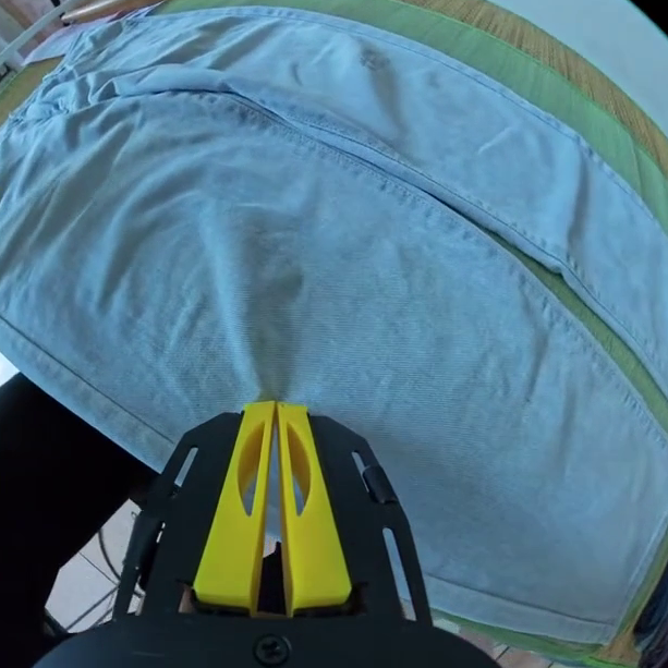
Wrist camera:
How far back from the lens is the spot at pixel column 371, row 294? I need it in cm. 24.4 centimeters
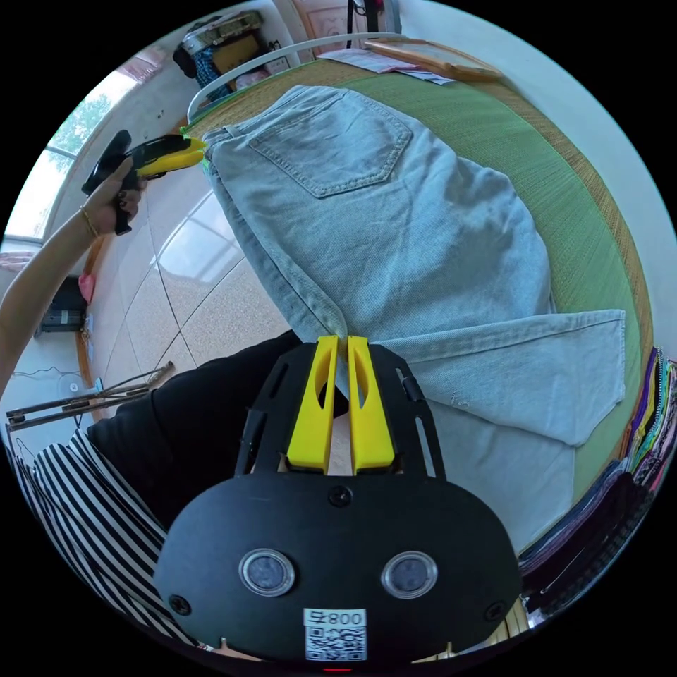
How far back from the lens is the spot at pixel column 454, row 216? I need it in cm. 21.3 centimeters
